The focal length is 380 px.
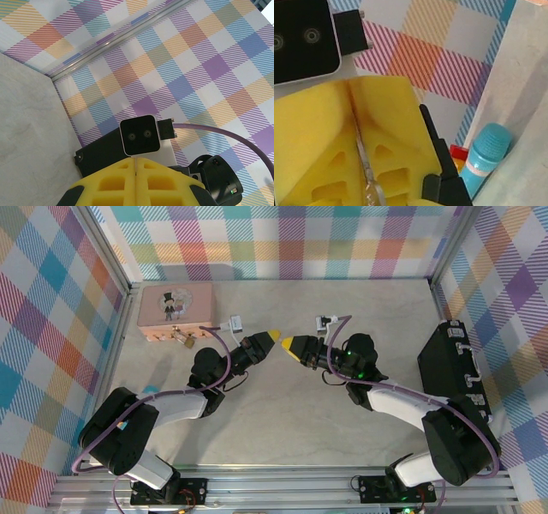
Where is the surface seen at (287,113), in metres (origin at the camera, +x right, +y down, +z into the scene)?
(-0.035, 0.003, 0.106)

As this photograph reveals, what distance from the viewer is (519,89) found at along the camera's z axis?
0.569 m

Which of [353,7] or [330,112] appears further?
[353,7]

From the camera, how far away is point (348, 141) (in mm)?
96

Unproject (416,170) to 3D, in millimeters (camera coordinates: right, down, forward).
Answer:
(1, 19, 112)

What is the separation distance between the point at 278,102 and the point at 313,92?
0.59 inches

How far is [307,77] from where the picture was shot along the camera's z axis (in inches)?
7.15

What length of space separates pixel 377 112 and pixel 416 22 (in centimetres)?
63.6

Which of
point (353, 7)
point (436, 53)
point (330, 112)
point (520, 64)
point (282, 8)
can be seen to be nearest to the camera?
point (330, 112)

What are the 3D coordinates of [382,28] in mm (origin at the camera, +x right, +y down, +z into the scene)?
(-55, -139, 704)

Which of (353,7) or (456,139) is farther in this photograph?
(456,139)

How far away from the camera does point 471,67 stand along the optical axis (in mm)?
750

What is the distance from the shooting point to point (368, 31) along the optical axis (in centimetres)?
69.9

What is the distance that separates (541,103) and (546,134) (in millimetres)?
48

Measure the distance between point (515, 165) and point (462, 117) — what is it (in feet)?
0.821

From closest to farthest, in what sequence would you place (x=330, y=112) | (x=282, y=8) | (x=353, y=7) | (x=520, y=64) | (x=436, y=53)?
1. (x=330, y=112)
2. (x=282, y=8)
3. (x=520, y=64)
4. (x=353, y=7)
5. (x=436, y=53)

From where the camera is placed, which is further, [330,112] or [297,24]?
[297,24]

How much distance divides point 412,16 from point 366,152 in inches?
25.08

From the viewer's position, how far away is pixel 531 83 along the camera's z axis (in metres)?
0.543

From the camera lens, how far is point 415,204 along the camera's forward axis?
3.46 inches

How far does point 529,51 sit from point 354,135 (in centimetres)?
51.9

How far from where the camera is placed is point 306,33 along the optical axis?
18.1 centimetres

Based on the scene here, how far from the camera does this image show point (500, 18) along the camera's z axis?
2.449ft
